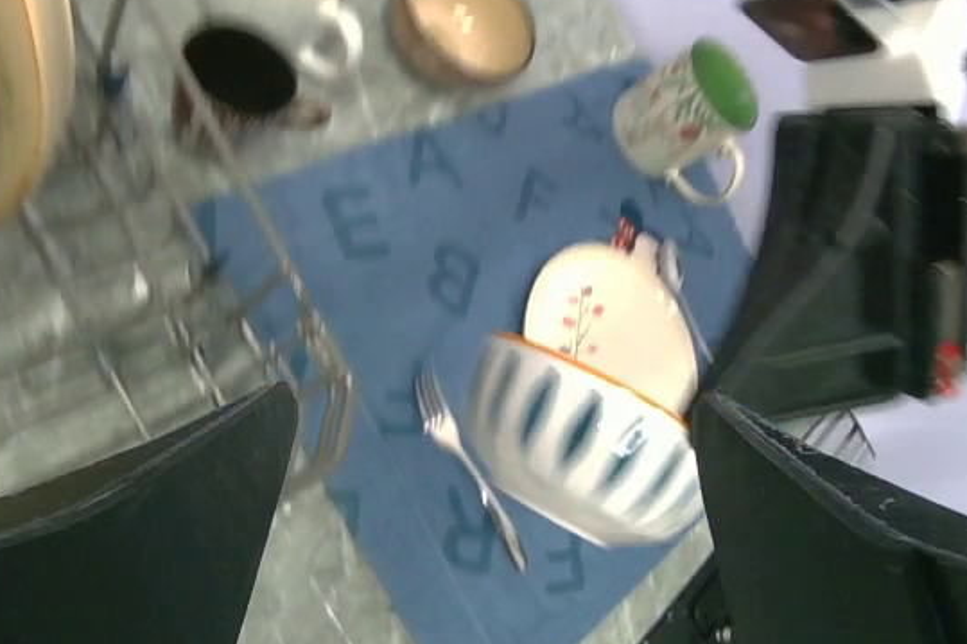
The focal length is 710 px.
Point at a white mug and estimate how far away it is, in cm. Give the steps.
Pixel: (693, 106)
Edges: (643, 170), (752, 88)
Span in pixels = √((752 − 643)² + (170 − 88)²) = 136 px
True span ≈ 13.8 cm
Distance = focal length × true span / span in pixels = 710 × 13.8 / 136 = 72.0 cm
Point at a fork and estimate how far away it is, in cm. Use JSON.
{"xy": [442, 429], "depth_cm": 51.7}
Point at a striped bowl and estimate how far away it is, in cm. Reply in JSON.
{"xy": [574, 443], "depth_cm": 23.9}
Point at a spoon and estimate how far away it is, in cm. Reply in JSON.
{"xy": [670, 268], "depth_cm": 71.7}
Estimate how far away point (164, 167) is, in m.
0.45
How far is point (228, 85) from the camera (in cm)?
43.6
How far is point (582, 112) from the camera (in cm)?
71.2
